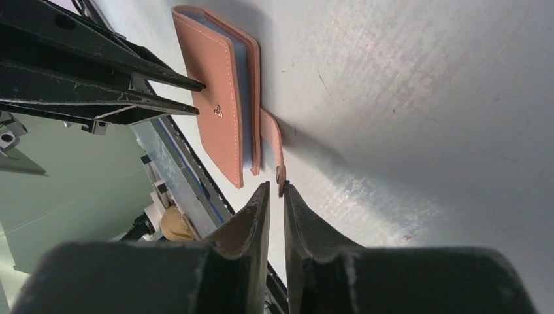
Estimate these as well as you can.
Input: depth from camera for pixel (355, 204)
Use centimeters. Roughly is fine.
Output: about 14 centimeters
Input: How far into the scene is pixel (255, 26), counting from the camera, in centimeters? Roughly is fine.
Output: about 14 centimeters
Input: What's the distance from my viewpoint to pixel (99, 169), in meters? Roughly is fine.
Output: about 1.59 meters
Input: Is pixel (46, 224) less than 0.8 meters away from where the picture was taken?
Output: no
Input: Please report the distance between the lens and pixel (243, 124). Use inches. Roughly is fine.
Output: about 7 inches
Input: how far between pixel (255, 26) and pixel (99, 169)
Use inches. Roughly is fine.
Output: about 70 inches
